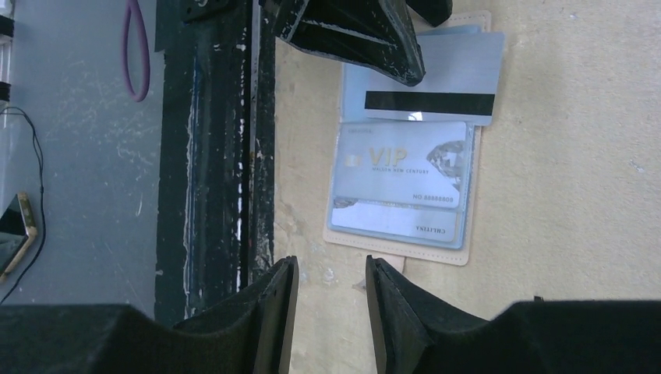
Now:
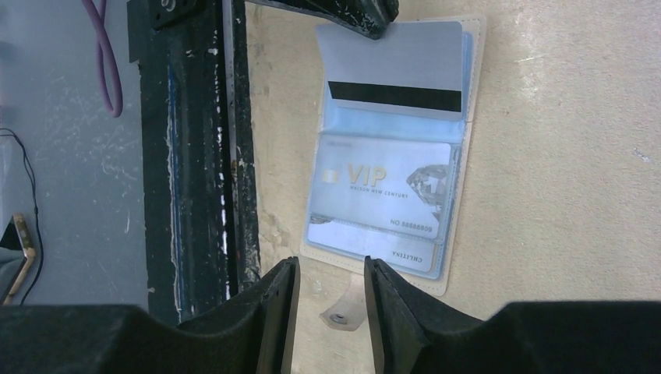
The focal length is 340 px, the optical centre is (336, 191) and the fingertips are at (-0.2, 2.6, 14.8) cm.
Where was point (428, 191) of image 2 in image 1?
[447, 165]
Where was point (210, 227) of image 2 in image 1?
[224, 214]
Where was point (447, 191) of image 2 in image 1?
[464, 163]
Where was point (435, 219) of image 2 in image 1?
[455, 190]
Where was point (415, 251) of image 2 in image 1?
[438, 223]
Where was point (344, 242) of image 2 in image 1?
[368, 222]
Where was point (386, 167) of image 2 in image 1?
[406, 148]
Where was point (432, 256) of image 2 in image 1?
[454, 226]
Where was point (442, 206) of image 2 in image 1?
[461, 177]
